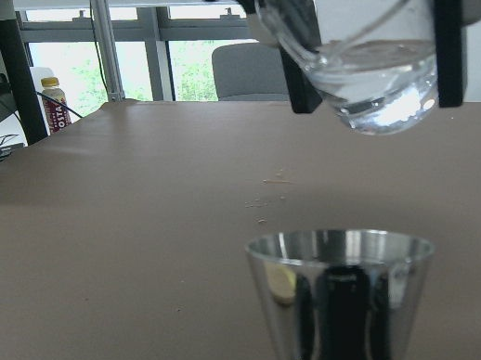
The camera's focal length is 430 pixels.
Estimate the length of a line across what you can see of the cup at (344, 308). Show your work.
Real size ≈ 3.6 cm
Endpoints: (263, 308), (415, 308)
Size in the image = 415 − 263 = 152 px
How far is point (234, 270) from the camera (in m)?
0.457
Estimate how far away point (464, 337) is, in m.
0.365
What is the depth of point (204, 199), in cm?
61.3
